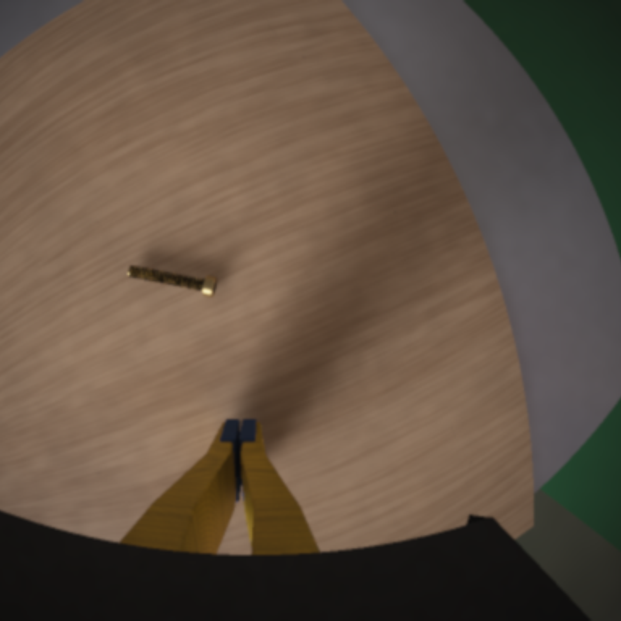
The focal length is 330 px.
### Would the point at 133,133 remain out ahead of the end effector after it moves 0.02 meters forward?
no

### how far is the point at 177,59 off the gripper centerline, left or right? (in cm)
My estimate is 3.1 centimeters to the left.

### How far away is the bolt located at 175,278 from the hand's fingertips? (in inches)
About 2.7 inches from the bolt located at 175,278.

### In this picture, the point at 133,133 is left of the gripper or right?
For the point at 133,133, it's left.

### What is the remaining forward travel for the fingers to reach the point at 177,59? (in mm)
Still 7 millimeters.

